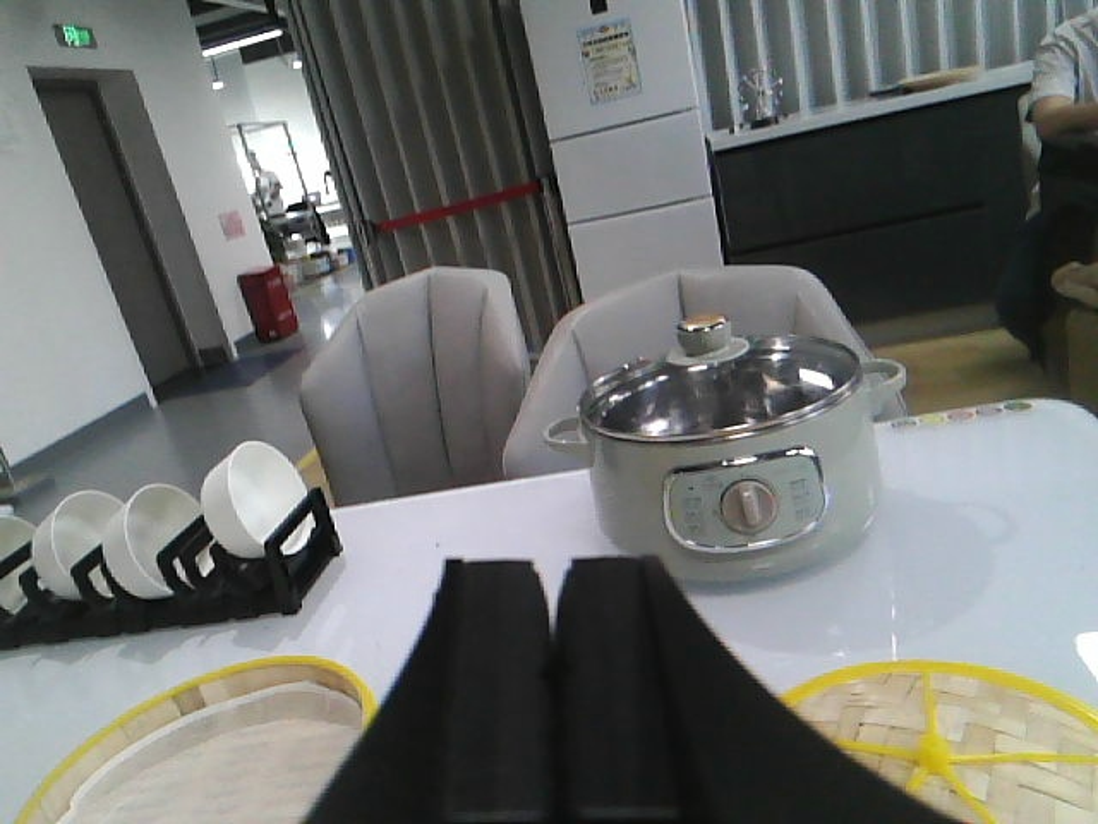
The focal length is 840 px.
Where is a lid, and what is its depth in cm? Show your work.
Position in the image: (723, 385)
Edges: (599, 378), (860, 378)
Apparent span = 860 - 599 = 261 px
Real span ≈ 22.8 cm
Depth = focal length × real span / apparent span = 840 × 22.8 / 261 = 73.4 cm
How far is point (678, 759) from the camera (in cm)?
7.8
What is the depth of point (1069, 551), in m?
0.632
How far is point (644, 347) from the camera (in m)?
1.122
